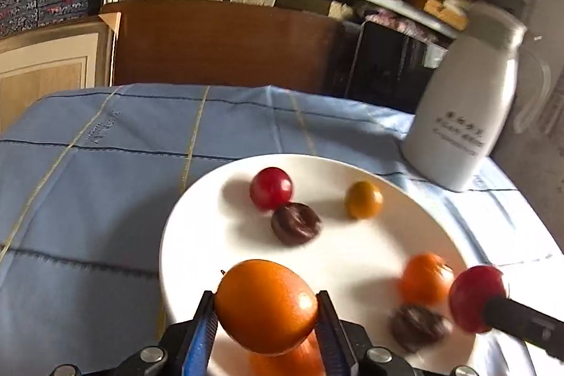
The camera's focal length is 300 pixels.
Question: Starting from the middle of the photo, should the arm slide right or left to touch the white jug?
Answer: right

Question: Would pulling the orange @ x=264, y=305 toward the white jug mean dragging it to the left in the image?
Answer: no

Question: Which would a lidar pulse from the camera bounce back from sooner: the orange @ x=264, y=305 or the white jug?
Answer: the orange

